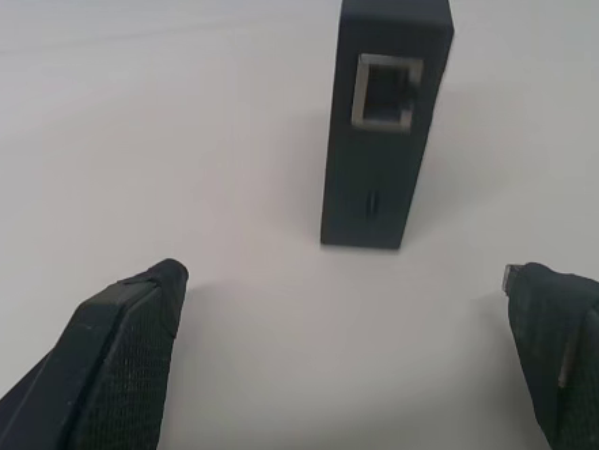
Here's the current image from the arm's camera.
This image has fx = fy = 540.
- Give an estimate of the distance between the spot at (93, 301) and the spot at (401, 146). (in centimetres) No need to be exact.
- Close to 6 centimeters.
- What's the distance to the spot at (93, 301) from the camera position, in centimetres? No need to be exact.
- About 8 centimeters.
- How much farther from the viewer is the spot at (401, 146) than the spot at (57, 358), in centimetres? No need to be exact.
- The spot at (401, 146) is 4 centimeters farther back.
- Is the spot at (280, 350) or is the spot at (588, 301) the farther one from the camera?
- the spot at (280, 350)
- Could you estimate how far the spot at (330, 237) is from the camera, in centimetres? No need to be exact.
- That's 12 centimeters.
- How far is the spot at (588, 301) from the spot at (330, 237), in centimetres? No need to be exact.
- About 6 centimeters apart.
- Could you check if the spot at (306, 386) is closer to the camera than 16 centimeters? Reply YES or NO.
- YES.
